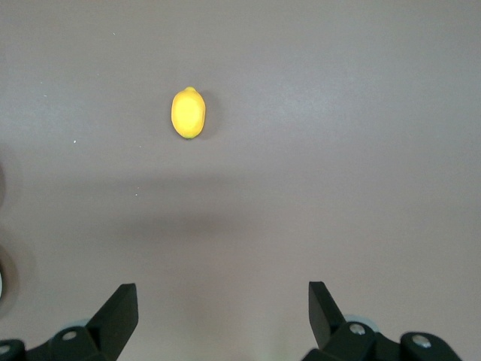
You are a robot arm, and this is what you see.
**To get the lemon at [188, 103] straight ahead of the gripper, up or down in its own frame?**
up

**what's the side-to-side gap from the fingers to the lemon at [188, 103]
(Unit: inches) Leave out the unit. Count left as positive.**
3.1

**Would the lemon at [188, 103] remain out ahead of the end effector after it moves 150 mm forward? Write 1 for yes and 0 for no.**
1

